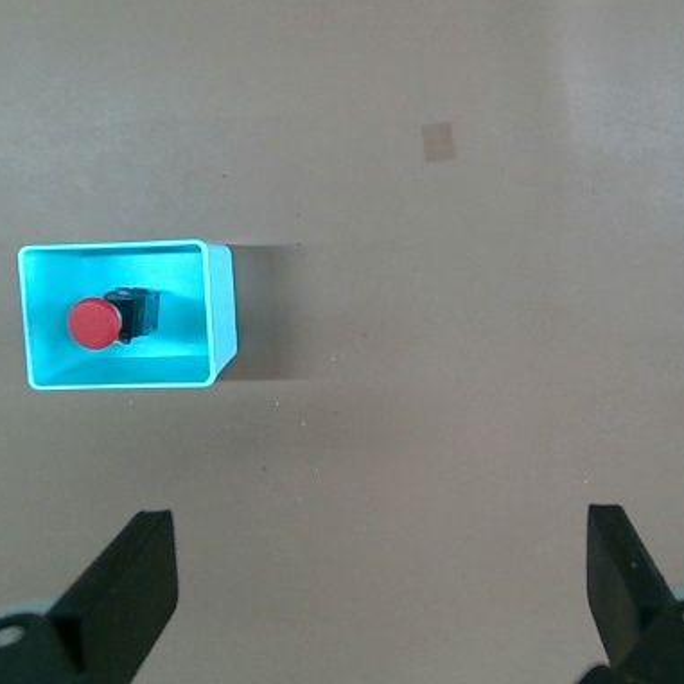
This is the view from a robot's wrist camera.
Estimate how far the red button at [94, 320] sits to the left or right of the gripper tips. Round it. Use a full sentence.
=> The arm's lateral step to align the jaws with the red button at [94, 320] is 23 cm to the left.
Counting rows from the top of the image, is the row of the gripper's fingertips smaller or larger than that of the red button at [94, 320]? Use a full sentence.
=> The row number is larger for the gripper's fingertips.
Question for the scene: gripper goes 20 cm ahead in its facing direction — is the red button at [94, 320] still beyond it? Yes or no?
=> yes
